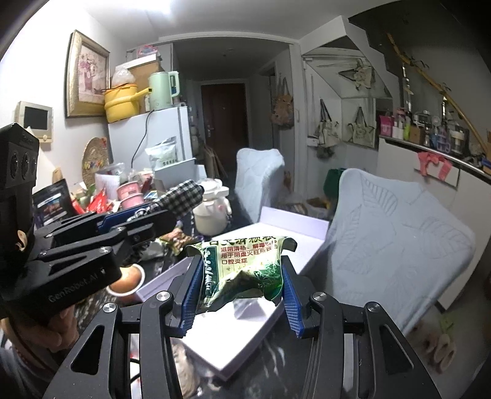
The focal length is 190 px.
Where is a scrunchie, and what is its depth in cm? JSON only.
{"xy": [181, 199], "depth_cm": 14.9}
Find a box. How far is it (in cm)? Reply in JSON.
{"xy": [245, 331], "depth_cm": 27.8}
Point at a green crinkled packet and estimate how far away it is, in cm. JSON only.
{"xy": [242, 270], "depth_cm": 10.5}
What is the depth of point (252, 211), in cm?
67.7
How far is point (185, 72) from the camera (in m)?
2.414
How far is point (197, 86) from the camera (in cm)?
311.7
